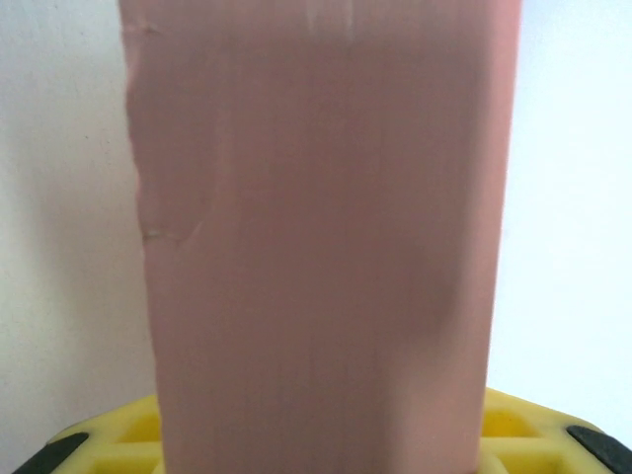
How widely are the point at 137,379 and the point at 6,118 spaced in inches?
3.02

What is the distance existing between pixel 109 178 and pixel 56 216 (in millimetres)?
15

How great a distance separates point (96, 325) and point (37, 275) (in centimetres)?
2.1

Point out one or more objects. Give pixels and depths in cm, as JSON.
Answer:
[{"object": "paper box", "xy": [316, 237], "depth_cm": 5.1}]

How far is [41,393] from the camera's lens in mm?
93

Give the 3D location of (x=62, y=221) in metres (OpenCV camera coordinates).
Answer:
(-0.059, -0.003, 0.089)

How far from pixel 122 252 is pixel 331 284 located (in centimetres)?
7.4

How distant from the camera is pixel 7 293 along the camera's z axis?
0.272ft

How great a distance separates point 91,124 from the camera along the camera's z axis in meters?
0.089

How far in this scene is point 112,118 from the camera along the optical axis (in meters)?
0.093

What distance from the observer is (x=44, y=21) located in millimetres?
78

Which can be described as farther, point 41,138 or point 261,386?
point 41,138

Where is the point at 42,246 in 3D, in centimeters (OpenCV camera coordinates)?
(-6.2, 0.2, 8.6)

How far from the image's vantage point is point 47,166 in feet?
0.275

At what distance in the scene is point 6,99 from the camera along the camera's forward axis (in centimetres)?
7.6

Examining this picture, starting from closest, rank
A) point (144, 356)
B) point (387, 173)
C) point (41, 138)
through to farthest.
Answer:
point (387, 173) < point (41, 138) < point (144, 356)

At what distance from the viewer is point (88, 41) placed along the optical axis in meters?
0.085

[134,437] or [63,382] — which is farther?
[63,382]
